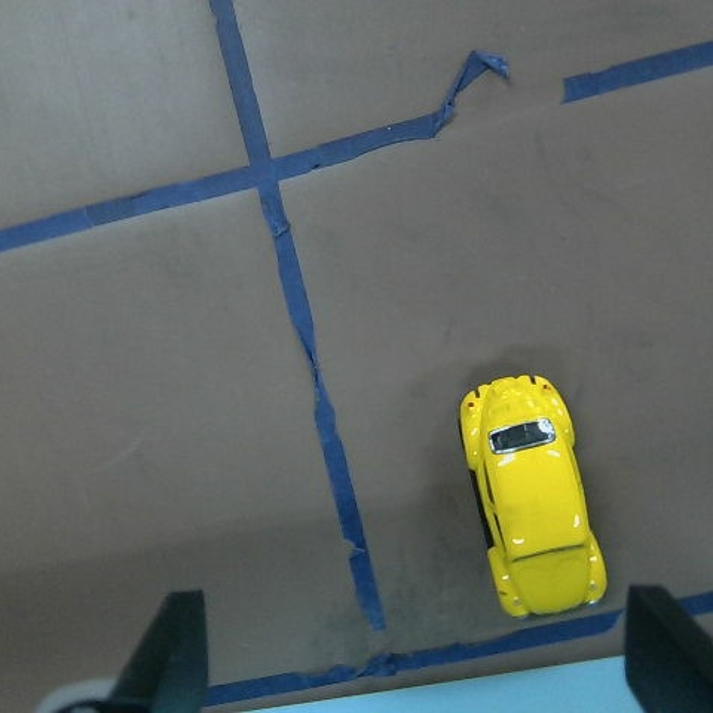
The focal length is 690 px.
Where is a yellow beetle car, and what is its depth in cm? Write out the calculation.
Pixel: (544, 553)
Endpoints: (504, 377), (557, 611)
Size in pixels = √((557 − 504)² + (611 − 377)²) = 240 px
Physical size ≈ 10.3 cm
Distance from the camera = focal length × physical size ÷ size in pixels = 690 × 10.3 ÷ 240 = 29.6 cm
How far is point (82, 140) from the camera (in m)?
0.315
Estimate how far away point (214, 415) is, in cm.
32.4
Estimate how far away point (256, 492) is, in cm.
32.6
